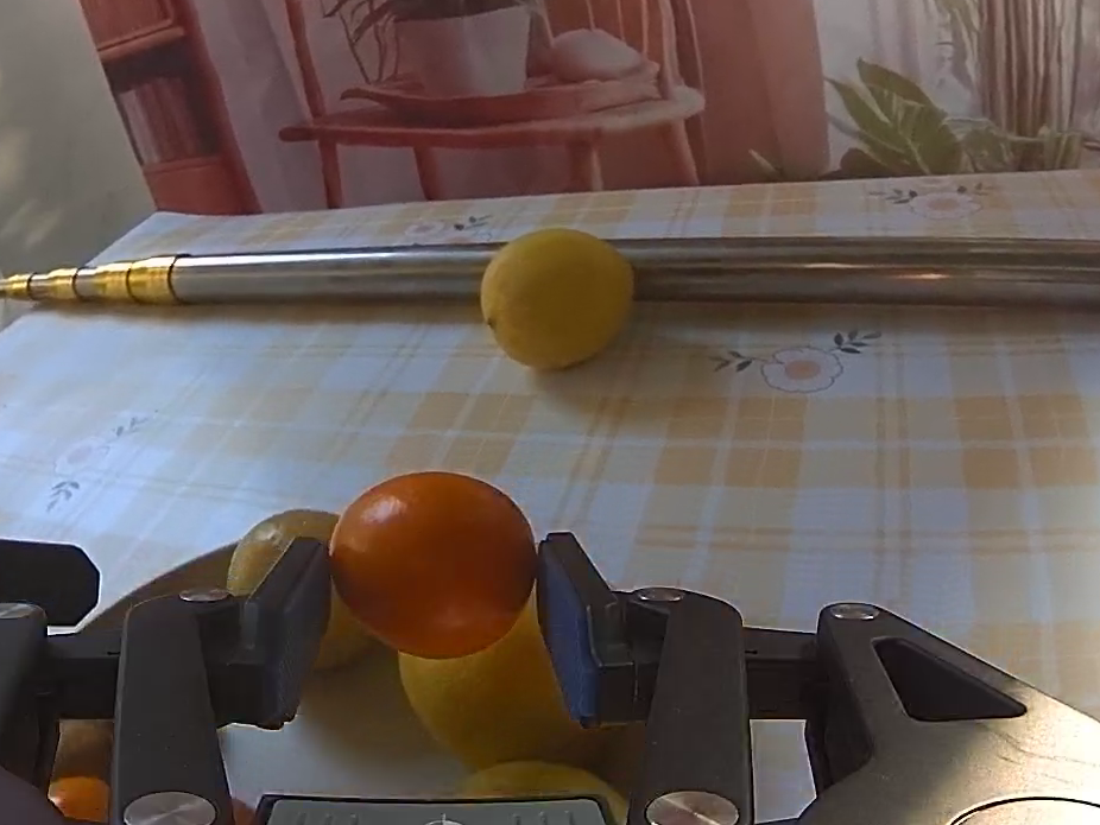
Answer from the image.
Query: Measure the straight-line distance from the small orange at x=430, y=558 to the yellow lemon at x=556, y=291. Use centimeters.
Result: Approximately 21.4 cm
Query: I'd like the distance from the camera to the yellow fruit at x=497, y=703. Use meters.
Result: Approximately 0.178 m
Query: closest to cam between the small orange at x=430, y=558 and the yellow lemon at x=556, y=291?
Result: The small orange
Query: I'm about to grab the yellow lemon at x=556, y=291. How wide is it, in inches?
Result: Approximately 2.4 in
